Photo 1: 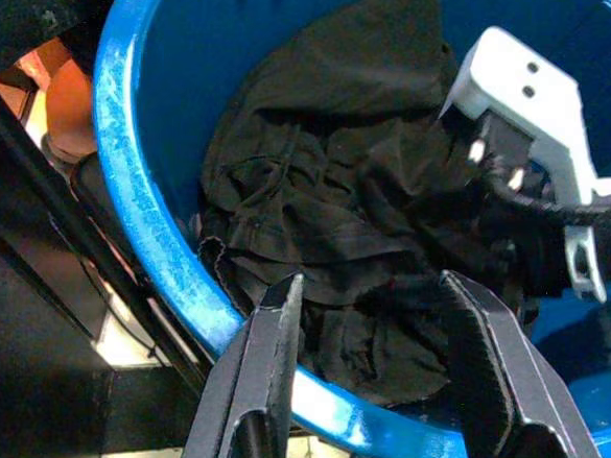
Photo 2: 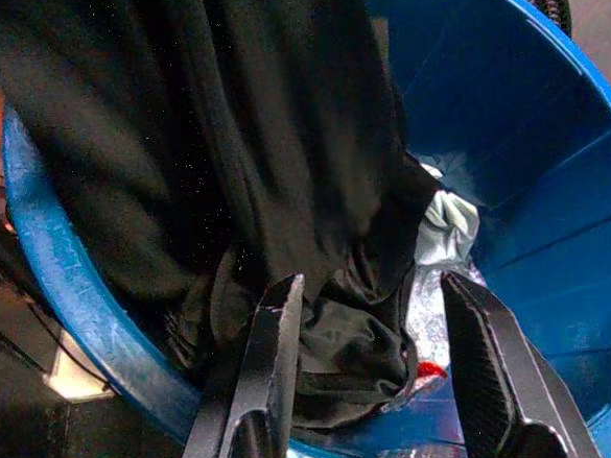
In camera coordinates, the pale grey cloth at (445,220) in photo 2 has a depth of 34.6 centimeters.
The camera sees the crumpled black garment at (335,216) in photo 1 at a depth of 25.3 centimeters.
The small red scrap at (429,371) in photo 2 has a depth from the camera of 28.0 centimeters.
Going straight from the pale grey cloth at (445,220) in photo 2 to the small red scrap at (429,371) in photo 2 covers 12.6 centimeters.
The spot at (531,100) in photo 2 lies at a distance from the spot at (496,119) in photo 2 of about 3.2 centimeters.
